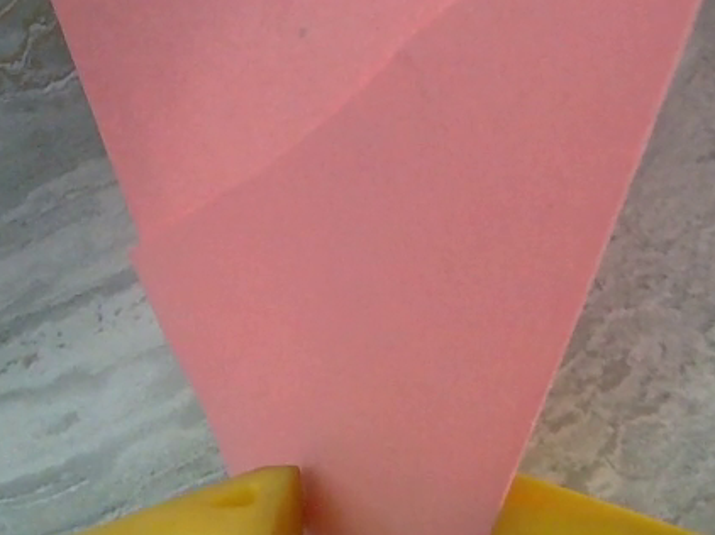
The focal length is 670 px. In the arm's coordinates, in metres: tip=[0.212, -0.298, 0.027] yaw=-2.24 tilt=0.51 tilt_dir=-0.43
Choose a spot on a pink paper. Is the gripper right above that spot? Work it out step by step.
Pink paper: pixel (376, 105)
Going straight down, the gripper lands at: (373, 501)
Gap right in the image ~ 0.001 m
Gap up in the image ~ 0.055 m
Image right, in the arm's axes = (cos(yaw), sin(yaw)) = (cos(-2.24), sin(-2.24)) = (-0.620, -0.784)
Image up, in the arm's axes = (-sin(yaw), cos(yaw)) = (0.784, -0.620)
Move = gap right * image right + gap up * image up = 0.001 * (-0.620, -0.784) + 0.055 * (0.784, -0.620) = (0.042, -0.035) m
Goal = tip + move = (0.212, -0.298) + (0.042, -0.035) = (0.254, -0.333) m
Length of the move = sqrt(0.042**2 + (-0.035)**2) = 0.055 m
Lined up (within 0.02 m)? 0.055 >= 0.02, so no
